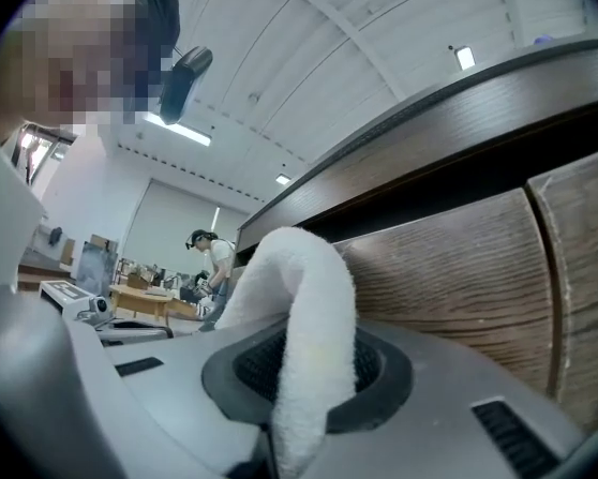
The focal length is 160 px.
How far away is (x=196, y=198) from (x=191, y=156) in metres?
1.160

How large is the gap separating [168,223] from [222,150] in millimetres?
2154

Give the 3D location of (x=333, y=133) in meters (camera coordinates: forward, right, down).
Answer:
(2.255, 0.544, -1.705)

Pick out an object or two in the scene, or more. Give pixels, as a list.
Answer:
- door panel [447,277]
- cloth [308,319]

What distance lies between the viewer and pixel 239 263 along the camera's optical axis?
314mm

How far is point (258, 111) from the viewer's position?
6.504ft

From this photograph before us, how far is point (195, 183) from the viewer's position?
3.551 metres

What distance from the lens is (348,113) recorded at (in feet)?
6.164

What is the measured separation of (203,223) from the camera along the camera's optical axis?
381.6cm

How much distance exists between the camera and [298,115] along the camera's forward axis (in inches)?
79.30

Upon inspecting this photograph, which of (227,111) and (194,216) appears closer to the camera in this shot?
(227,111)

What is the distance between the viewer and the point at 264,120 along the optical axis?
2.126 meters

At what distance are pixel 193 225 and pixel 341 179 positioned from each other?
174.15 inches

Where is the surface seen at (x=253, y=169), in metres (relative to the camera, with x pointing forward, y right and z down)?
(3.257, -0.998, -1.489)

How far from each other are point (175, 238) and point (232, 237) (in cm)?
141.6

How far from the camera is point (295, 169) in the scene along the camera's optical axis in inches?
117.72

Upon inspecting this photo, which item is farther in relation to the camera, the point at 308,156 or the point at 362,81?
the point at 308,156
